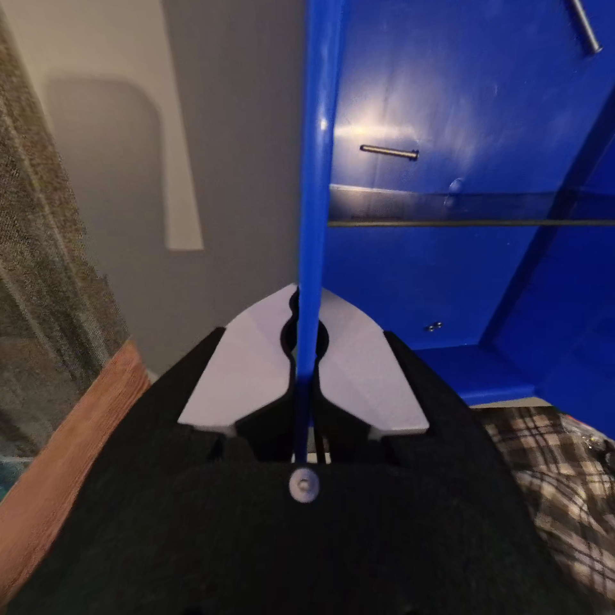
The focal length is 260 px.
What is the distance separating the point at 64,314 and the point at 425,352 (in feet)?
4.465

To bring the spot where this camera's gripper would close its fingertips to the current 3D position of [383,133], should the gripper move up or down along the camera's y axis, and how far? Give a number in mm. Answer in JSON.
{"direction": "up", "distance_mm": 84}

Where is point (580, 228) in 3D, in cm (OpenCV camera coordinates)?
(17.8, -5.2, 16.8)

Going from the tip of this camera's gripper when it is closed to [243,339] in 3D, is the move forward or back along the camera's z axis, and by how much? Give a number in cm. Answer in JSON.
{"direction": "back", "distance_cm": 5.4}

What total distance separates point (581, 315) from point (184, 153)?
10.60 inches

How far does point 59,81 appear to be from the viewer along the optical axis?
0.403ft

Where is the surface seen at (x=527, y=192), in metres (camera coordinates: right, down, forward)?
(0.142, -0.074, 0.166)

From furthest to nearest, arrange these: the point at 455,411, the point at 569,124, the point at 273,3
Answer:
the point at 569,124 → the point at 273,3 → the point at 455,411

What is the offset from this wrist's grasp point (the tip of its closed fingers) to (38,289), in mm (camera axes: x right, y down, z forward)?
(-1019, -59, 834)

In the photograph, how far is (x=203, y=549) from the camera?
0.041m

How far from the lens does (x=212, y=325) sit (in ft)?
0.678

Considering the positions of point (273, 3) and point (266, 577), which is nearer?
point (266, 577)

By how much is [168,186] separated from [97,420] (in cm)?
38.0

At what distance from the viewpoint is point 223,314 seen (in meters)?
0.201

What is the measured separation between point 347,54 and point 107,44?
0.110 meters

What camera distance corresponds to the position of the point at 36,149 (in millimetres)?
745

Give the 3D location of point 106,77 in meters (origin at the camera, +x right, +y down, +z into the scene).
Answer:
(-0.096, -0.110, 0.123)

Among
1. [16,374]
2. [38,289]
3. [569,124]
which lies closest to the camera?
[569,124]

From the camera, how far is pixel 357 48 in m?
0.119

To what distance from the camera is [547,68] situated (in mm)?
133

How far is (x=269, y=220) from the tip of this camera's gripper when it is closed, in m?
0.056

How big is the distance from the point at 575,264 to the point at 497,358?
92 mm

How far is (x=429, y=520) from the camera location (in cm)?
4.5

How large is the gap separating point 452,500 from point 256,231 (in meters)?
0.160

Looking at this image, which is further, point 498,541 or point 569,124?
point 569,124

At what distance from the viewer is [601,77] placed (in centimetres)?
13.9

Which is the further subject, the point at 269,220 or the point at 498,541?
the point at 269,220
